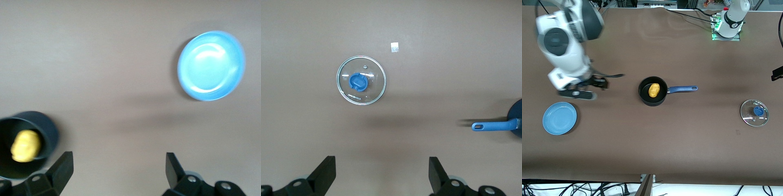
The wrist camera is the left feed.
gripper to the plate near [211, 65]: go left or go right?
Right.
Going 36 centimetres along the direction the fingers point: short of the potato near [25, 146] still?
No.
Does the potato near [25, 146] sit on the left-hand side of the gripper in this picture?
Yes.
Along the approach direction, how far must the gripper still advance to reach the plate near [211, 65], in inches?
12.8 inches.
